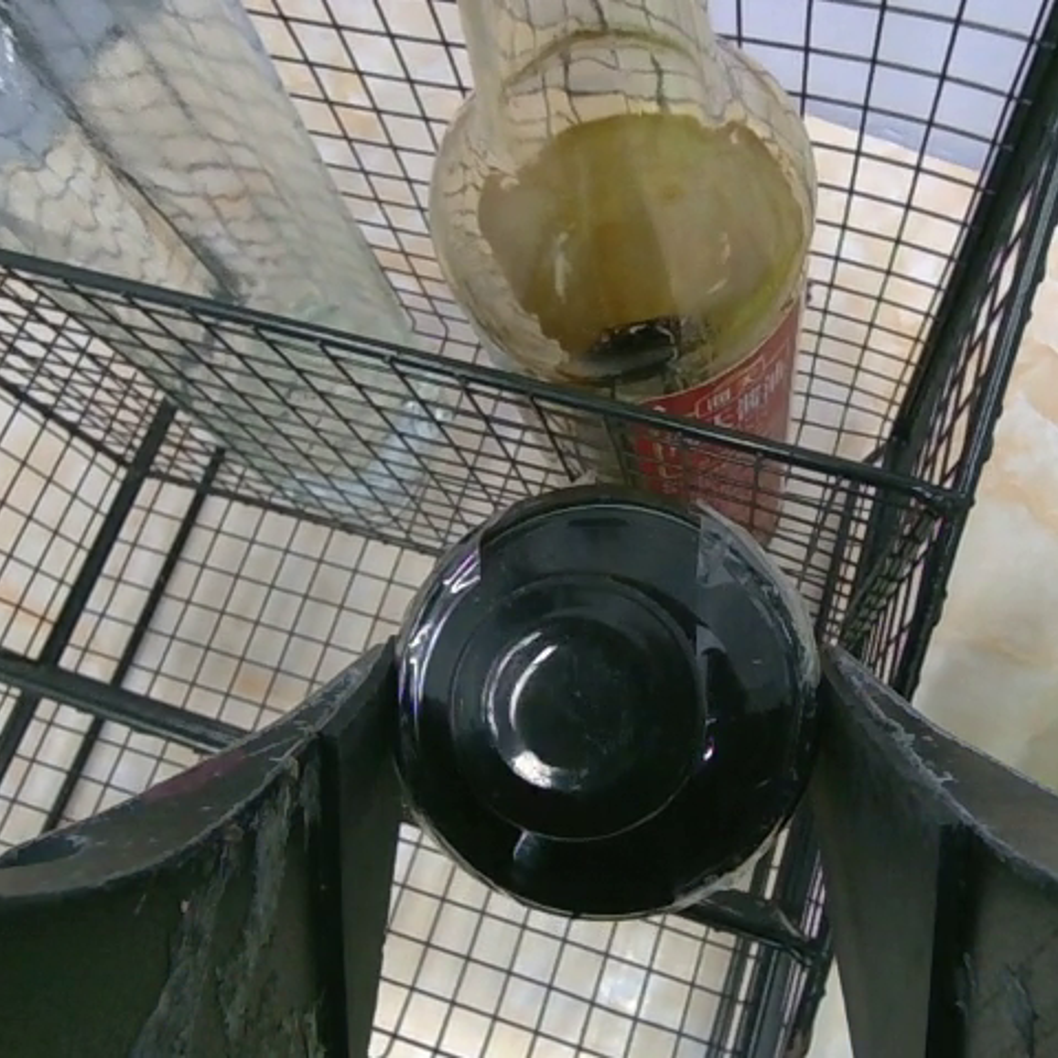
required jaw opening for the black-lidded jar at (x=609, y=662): 0.05 m
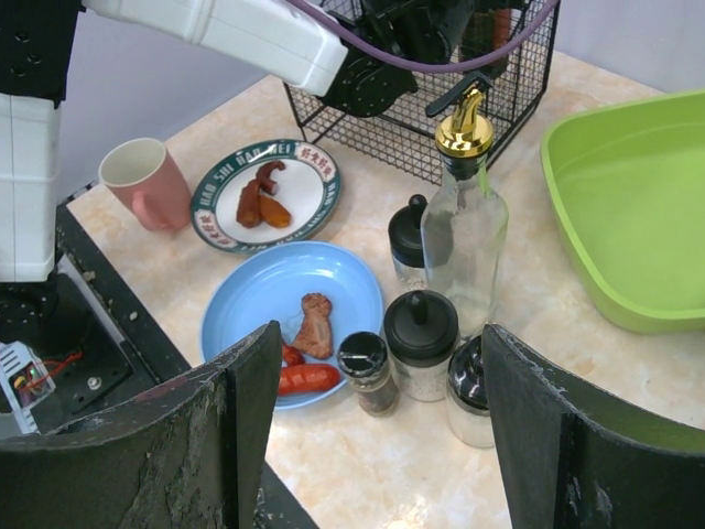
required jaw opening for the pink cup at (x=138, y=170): 0.08 m
